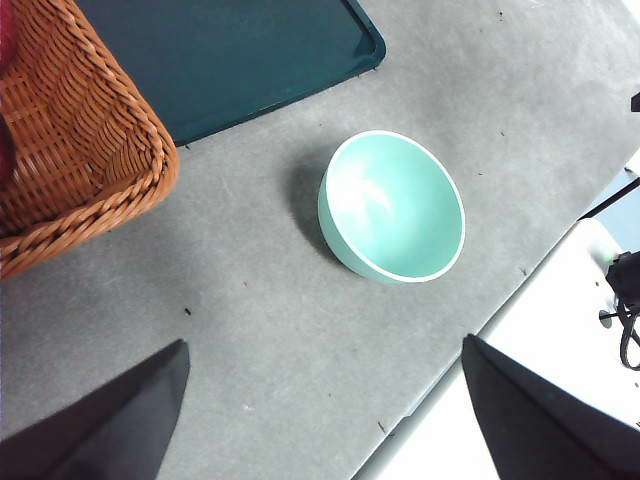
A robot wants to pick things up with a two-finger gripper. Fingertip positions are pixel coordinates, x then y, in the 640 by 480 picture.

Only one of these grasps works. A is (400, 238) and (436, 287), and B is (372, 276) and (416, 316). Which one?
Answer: A

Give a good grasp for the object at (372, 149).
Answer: [[331, 296], [355, 235]]

